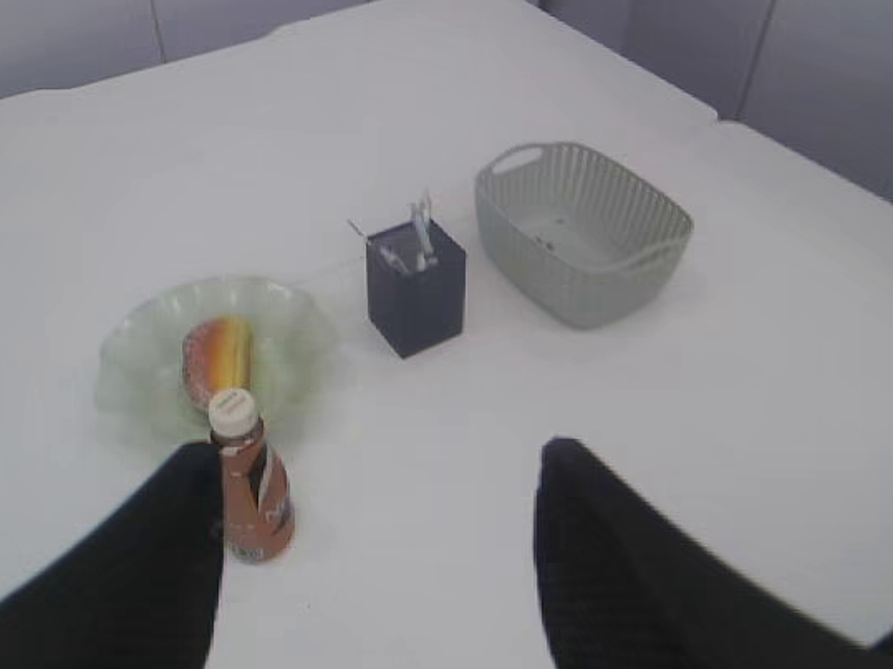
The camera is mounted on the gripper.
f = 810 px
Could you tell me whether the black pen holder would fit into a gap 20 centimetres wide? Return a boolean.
true
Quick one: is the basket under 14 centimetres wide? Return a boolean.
false
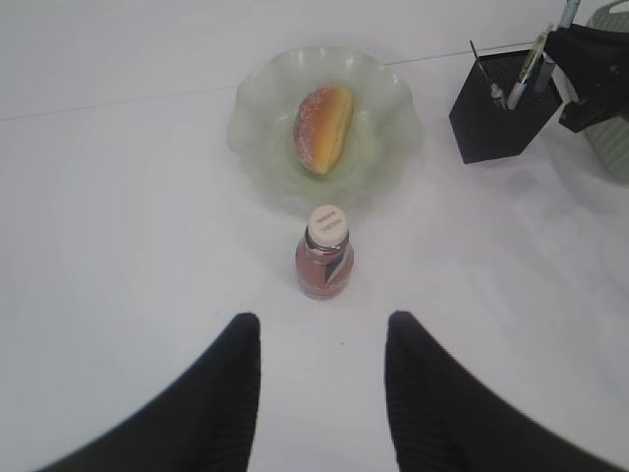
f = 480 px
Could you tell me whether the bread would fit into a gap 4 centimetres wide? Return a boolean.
false
